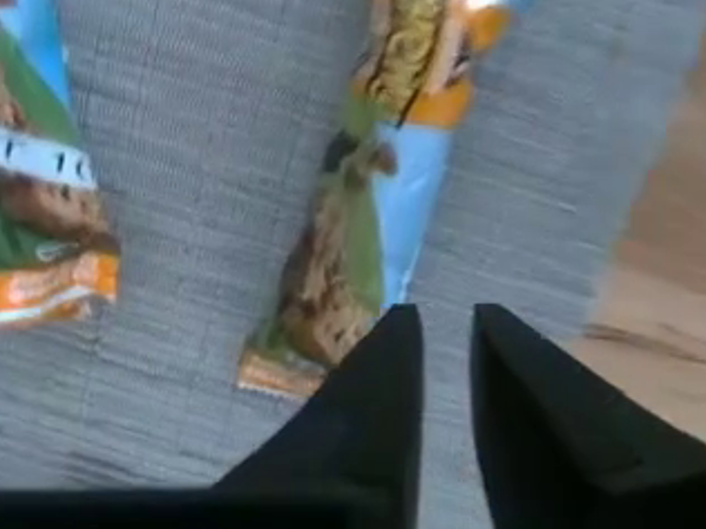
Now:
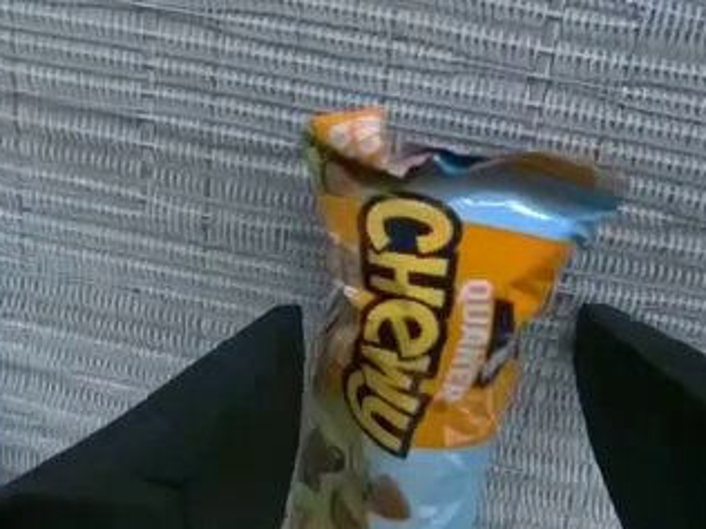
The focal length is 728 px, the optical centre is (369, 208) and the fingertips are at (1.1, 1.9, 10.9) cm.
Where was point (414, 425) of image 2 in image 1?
[408, 107]
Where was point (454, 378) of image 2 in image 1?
[435, 78]
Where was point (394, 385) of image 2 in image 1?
[399, 81]
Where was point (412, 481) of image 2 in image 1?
[403, 147]
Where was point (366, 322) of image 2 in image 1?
[388, 44]
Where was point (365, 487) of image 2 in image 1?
[371, 155]
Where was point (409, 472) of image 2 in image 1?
[402, 141]
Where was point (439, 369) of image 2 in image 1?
[426, 71]
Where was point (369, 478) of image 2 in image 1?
[375, 147]
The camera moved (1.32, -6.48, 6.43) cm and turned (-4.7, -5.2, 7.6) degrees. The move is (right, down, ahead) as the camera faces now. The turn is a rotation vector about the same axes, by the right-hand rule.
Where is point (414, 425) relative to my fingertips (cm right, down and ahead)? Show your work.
In image 1: (408, 107)
Lens distortion: small
With the camera's turn undone = (408, 107) rotated by (4.7, 5.2, -7.6) degrees = (458, 35)
Parallax in y = 35 − 425 = -390 px
Pixels from centre = 35 − 208 = -173 px
Depth = (focal length × move down − pixels from centre × move ahead) / parallax = (728 × (-6.48) − (-173) × 6.43) / (-390) = (-4717.44 − (-1112.39)) / (-390) = -3605.05 / (-390) = 9.2 cm
Right of the camera = (x − centre x) × depth / focal length = (414 − 369) × 9.2 / 728 = 0.6 cm
Down from the camera = (y − centre y) × depth / focal length = (425 − 208) × 9.2 / 728 = 2.7 cm
From the fingertips = (right, down, depth) − fingertips = (0.6, 2.7, 9.2) − (1.1, 1.9, 10.9) = (-0.5, 0.8, -1.7) cm
Would the fingertips close on that exact spot? yes
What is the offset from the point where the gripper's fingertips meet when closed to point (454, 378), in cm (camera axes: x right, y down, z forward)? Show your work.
In image 1: (435, 78)
Lens distortion: small
With the camera's turn undone = (435, 78) rotated by (4.7, 5.2, -7.6) degrees = (482, 1)
Parallax in y = 1 − 378 = -377 px
Pixels from centre = 1 − 208 = -207 px
Depth = (focal length × move down − pixels from centre × move ahead) / parallax = (728 × (-6.48) − (-207) × 6.43) / (-377) = (-4717.44 − (-1331.01)) / (-377) = -3386.43 / (-377) = 9.0 cm
Right of the camera = (x − centre x) × depth / focal length = (454 − 369) × 9.0 / 728 = 1.1 cm
Down from the camera = (y − centre y) × depth / focal length = (378 − 208) × 9.0 / 728 = 2.1 cm
From the fingertips = (right, down, depth) − fingertips = (1.1, 2.1, 9.0) − (1.1, 1.9, 10.9) = (0.0, 0.2, -1.9) cm
Would the fingertips close on that exact spot? yes
